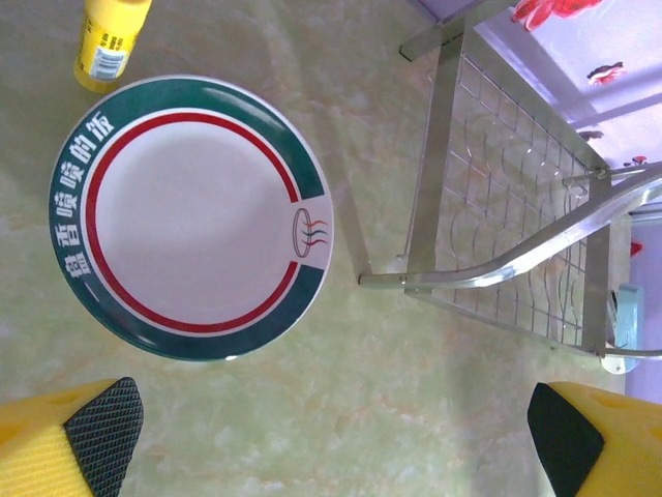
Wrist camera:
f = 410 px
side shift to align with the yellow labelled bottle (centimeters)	11 to the left
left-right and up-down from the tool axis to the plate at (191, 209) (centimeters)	11 to the left, 5 down
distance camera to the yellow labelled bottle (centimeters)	20
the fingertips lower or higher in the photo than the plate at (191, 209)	lower
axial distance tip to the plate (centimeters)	20
